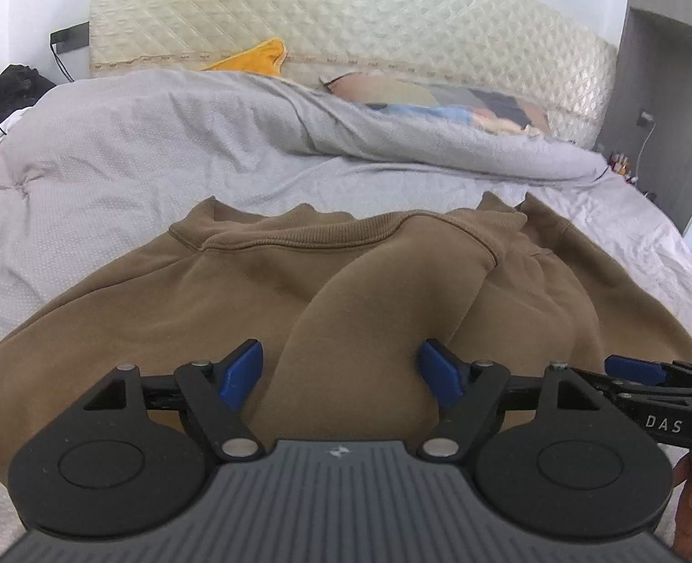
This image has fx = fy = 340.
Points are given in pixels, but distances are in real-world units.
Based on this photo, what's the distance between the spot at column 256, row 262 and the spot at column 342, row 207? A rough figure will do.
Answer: Around 10in.
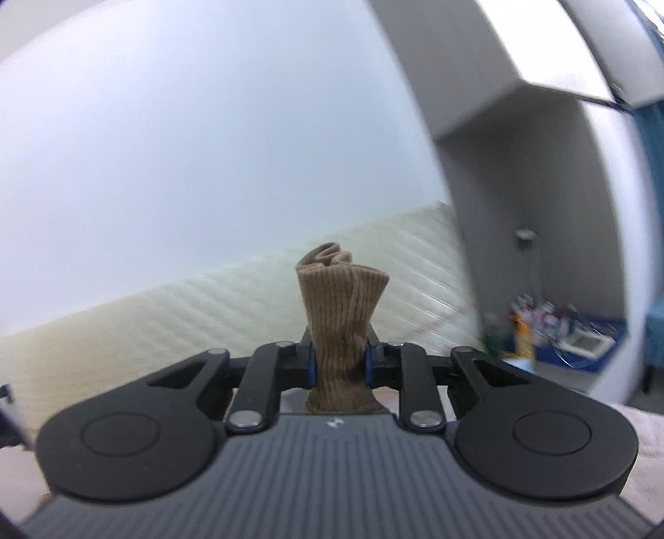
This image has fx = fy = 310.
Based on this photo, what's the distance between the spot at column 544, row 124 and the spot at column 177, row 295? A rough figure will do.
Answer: Around 55in.
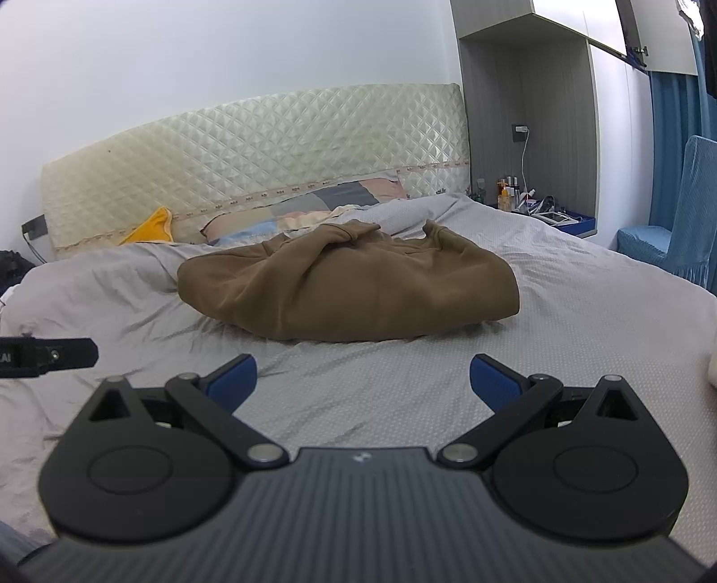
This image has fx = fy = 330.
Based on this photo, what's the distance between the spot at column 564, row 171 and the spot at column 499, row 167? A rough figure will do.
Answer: Around 12in.
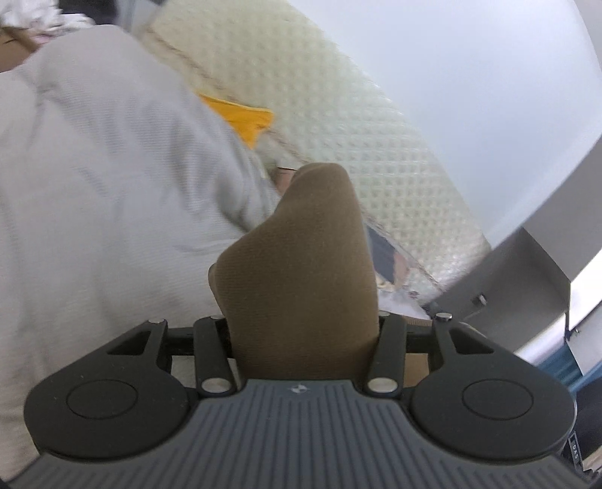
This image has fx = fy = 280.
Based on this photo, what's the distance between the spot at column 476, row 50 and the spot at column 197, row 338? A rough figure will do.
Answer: Around 51in.
